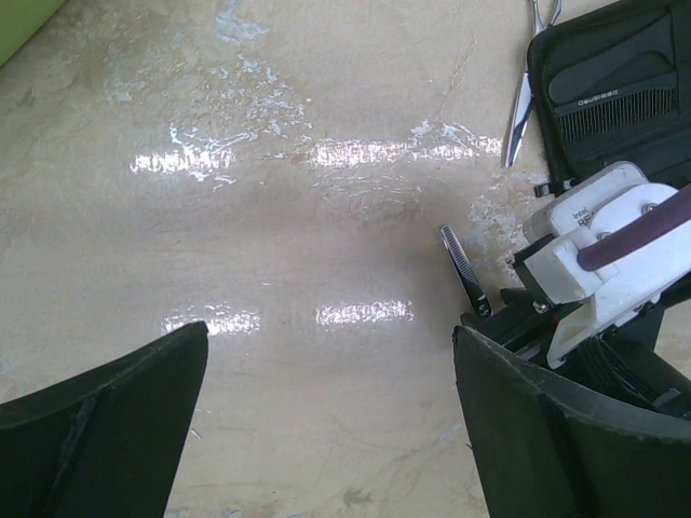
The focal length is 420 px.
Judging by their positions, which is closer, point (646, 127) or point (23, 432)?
point (23, 432)

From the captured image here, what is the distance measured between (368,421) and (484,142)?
223mm

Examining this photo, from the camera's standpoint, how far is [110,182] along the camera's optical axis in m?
0.27

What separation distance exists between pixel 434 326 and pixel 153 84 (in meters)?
0.25

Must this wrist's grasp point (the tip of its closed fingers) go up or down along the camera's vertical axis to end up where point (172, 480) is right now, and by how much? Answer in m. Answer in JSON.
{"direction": "down", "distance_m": 0.038}

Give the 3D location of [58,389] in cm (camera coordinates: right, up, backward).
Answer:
(-6.1, -2.7, -8.7)

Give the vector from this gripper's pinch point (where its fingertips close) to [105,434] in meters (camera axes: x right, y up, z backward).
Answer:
(-0.042, -0.011, 0.063)

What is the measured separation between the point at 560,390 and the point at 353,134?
23.0 cm

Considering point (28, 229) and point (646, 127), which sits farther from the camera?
point (646, 127)

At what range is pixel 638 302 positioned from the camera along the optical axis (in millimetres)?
153

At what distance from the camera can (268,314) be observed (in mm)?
298

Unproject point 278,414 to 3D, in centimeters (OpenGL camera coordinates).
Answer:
(-5.5, -11.4, -31.3)

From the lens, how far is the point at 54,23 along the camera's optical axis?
0.822ft

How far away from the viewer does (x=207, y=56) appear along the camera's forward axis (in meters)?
0.26

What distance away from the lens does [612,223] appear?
0.14m

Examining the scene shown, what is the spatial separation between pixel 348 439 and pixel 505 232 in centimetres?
19.7

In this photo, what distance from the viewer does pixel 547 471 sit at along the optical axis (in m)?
0.08

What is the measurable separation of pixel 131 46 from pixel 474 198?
245 mm

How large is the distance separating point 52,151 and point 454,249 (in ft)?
0.89

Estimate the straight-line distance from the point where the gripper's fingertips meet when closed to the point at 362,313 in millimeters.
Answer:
159

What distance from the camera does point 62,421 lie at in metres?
0.07

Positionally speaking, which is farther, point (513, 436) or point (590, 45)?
point (590, 45)

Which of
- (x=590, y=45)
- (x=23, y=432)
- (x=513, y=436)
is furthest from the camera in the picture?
(x=590, y=45)

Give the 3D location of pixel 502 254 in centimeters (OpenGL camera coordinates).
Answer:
(11.1, 0.6, -31.1)

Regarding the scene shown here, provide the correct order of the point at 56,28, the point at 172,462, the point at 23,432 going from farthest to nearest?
the point at 56,28 > the point at 172,462 > the point at 23,432

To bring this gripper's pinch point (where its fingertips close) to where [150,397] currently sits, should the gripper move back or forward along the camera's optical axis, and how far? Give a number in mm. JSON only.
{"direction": "back", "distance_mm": 43}

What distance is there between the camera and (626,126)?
0.29m
